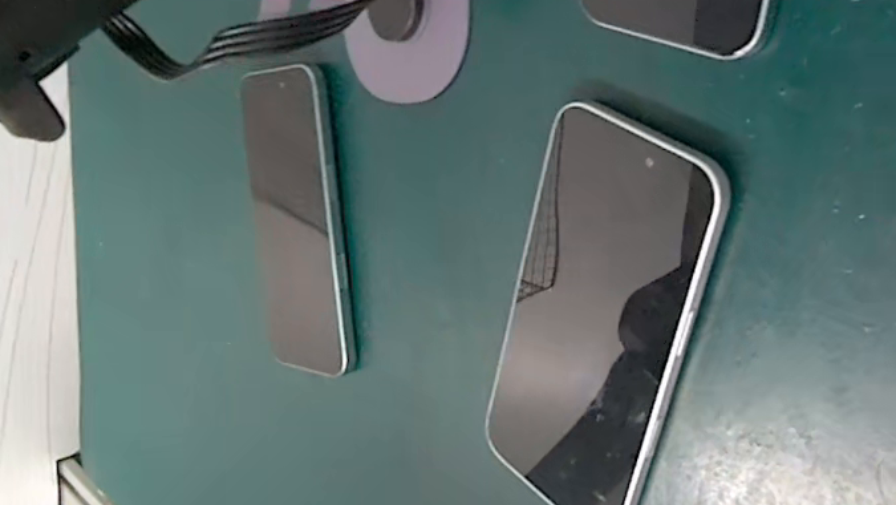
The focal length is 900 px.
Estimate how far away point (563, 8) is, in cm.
33.5
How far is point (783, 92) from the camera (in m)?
0.278
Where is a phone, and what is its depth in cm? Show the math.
Pixel: (629, 194)
Endpoints: (546, 500), (650, 132)
Size in the image = sqrt((650 - 546)^2 + (500 - 132)^2) = 382 px
True size: about 14.6 cm
Distance from the camera = focal length * true size / size in the image = 900 * 14.6 / 382 = 34.4 cm
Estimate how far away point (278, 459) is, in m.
0.513
